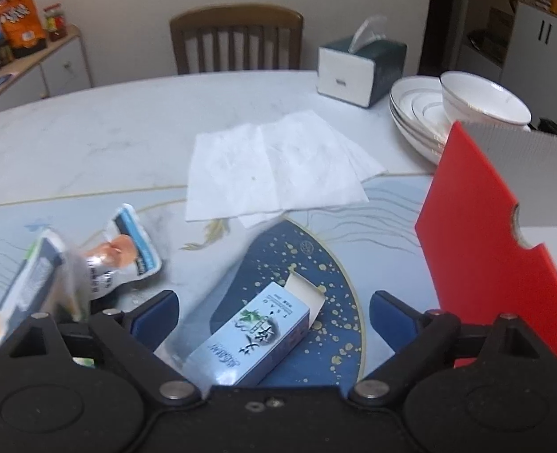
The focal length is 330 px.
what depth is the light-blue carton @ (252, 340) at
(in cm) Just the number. 17.6
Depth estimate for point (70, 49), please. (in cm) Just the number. 86.9
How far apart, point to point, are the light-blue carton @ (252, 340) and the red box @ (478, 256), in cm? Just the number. 14.5
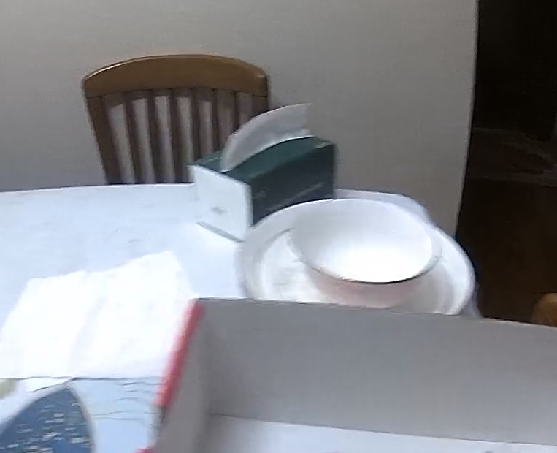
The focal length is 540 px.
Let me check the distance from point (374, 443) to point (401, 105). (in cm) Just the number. 107.6
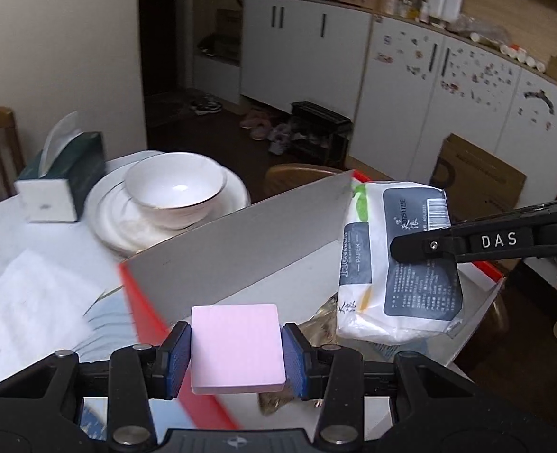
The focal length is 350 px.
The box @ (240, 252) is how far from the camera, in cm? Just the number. 34.9
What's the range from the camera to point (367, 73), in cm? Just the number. 182.8
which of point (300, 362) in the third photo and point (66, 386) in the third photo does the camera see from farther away point (300, 362) in the third photo
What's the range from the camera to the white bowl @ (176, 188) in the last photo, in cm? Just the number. 42.0
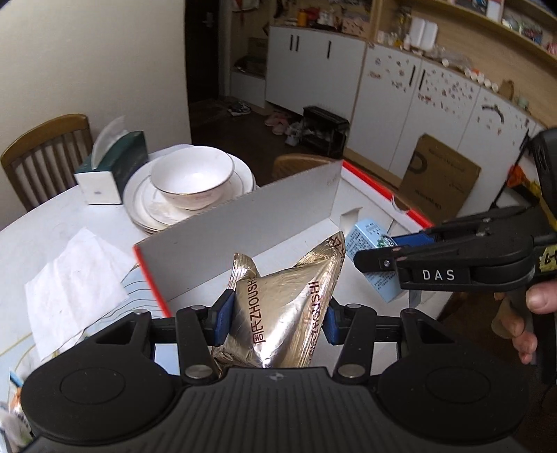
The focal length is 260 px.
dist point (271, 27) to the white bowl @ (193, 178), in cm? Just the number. 234.3
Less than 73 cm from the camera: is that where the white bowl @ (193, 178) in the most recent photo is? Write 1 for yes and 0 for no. 1
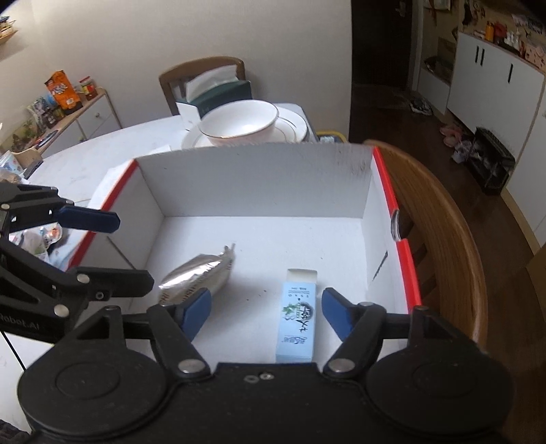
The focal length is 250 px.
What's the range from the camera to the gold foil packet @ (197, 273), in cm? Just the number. 21.9
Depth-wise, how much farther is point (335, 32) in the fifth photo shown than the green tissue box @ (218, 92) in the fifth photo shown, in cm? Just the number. 40.3
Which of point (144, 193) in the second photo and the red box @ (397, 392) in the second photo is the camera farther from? point (144, 193) in the second photo
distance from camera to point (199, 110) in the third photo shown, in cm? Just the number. 265.6
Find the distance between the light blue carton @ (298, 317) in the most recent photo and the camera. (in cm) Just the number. 21.0
